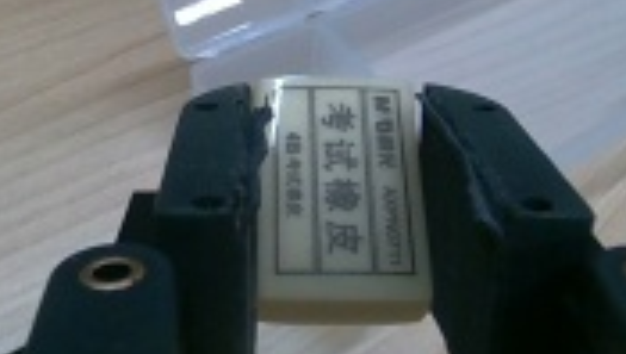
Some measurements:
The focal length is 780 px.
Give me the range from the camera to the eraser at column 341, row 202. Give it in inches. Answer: 3.6 in.
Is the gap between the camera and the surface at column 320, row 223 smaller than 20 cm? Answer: Yes.
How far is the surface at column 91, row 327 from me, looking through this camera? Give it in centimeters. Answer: 6.4 cm.
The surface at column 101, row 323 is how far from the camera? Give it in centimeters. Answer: 6.4 cm.
